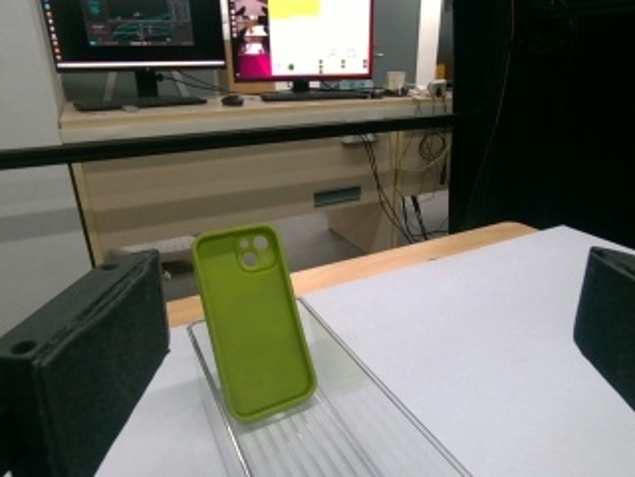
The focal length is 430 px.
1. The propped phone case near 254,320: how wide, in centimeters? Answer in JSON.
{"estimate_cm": 7.7}
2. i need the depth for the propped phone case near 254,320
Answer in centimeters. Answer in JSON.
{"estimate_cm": 36.0}
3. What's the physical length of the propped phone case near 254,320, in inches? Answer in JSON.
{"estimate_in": 6.1}
